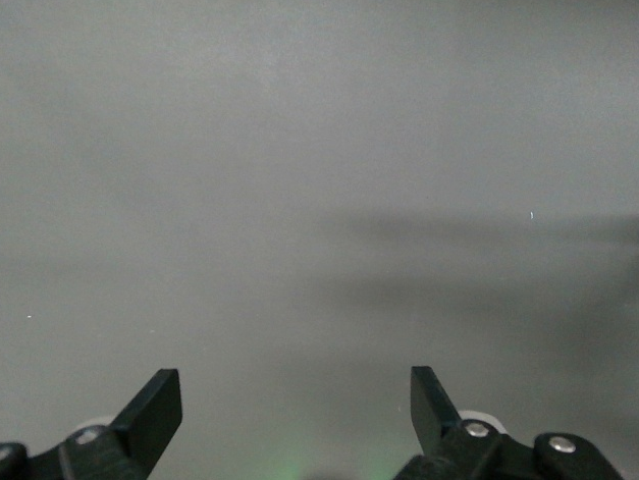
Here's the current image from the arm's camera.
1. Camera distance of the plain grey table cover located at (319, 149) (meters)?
0.494 meters
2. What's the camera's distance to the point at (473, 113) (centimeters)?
46.9 centimeters
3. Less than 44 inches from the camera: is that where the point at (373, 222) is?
yes
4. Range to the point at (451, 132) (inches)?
18.8 inches
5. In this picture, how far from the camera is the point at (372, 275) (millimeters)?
538 millimeters
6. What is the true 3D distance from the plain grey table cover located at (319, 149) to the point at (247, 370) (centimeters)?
34.5 centimeters
